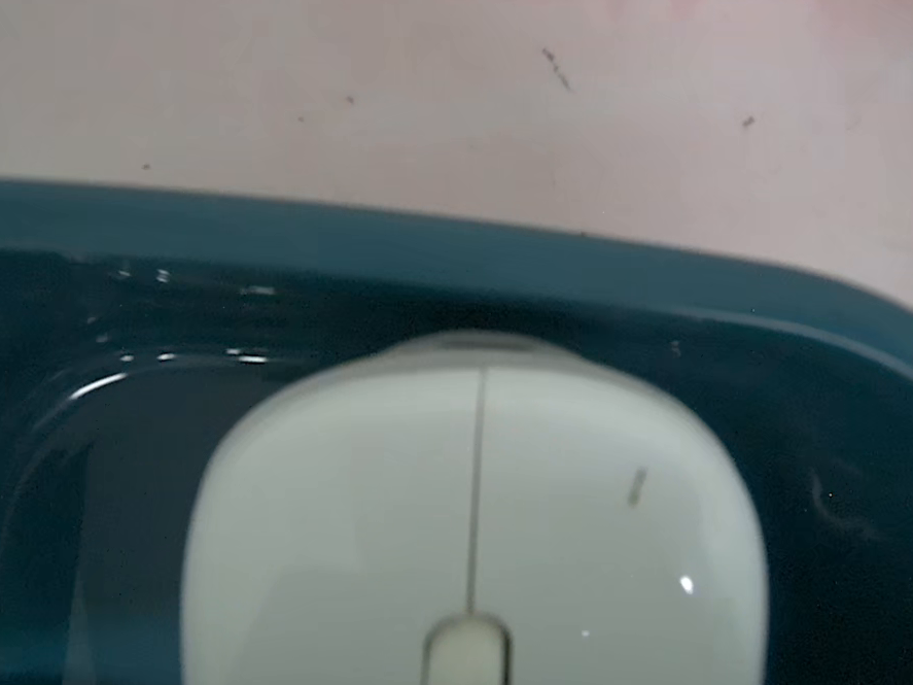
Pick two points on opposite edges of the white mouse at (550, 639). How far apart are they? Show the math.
True size ≈ 5.4 cm
Edge pixels: (182, 639), (765, 639)
Size in pixels = 765 − 182 = 583 px
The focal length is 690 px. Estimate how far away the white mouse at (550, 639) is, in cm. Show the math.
Distance = focal length × true size / size in pixels = 690 × 5.4 / 583 = 6.4 cm
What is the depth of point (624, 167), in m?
0.131
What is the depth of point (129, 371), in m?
0.114
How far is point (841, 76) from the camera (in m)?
0.134
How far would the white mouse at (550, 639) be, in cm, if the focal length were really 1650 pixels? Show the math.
Distance = focal length × true size / size in pixels = 1650 × 5.4 / 583 = 15.3 cm
